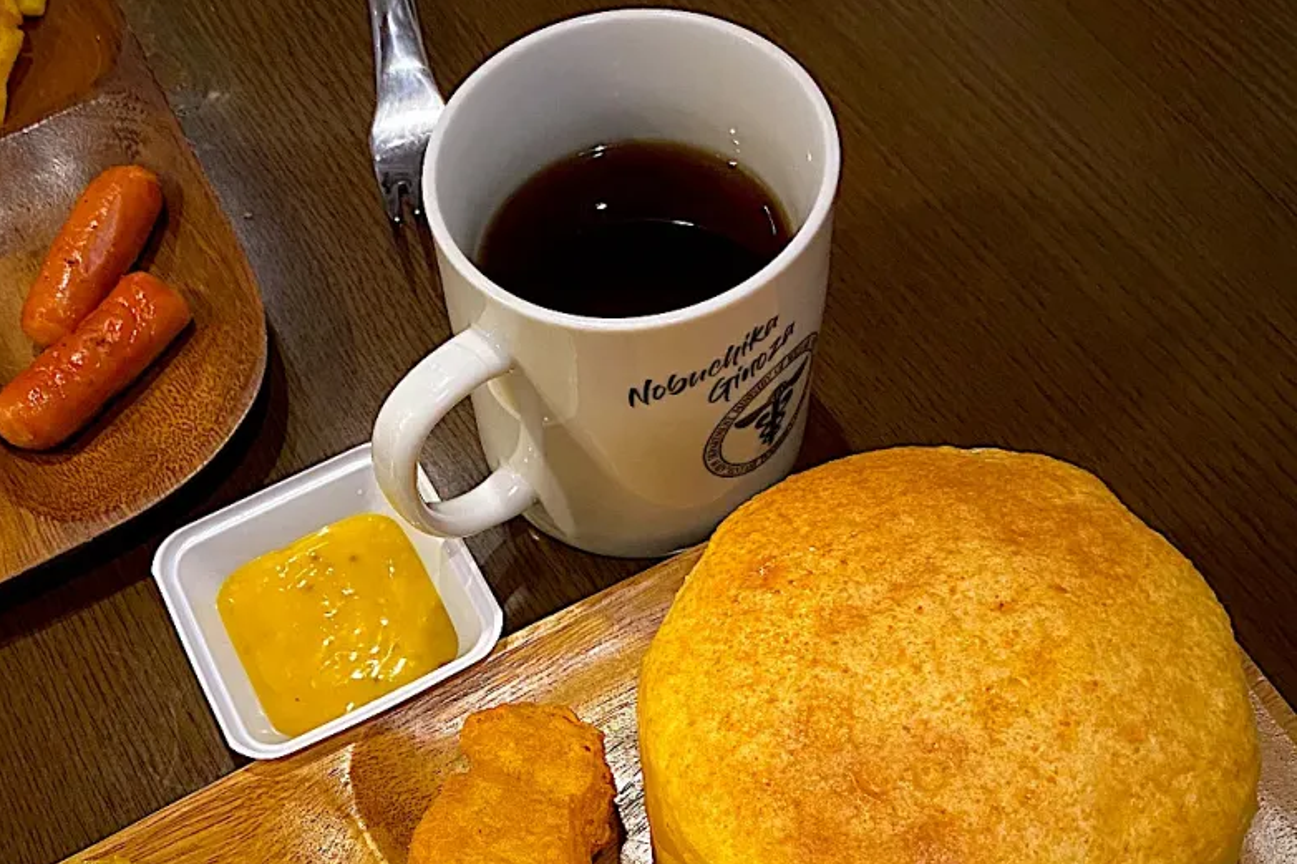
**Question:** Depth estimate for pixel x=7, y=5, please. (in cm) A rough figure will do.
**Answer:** 54 cm

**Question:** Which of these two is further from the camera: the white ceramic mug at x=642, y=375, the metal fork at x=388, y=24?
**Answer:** The metal fork

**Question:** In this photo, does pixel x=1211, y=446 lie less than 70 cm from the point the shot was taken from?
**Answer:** Yes

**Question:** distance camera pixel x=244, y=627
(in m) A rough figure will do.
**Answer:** 0.46 m

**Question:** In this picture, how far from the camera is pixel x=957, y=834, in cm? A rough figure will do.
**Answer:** 36 cm

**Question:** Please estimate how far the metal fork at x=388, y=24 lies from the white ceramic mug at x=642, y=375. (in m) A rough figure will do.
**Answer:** 0.20 m

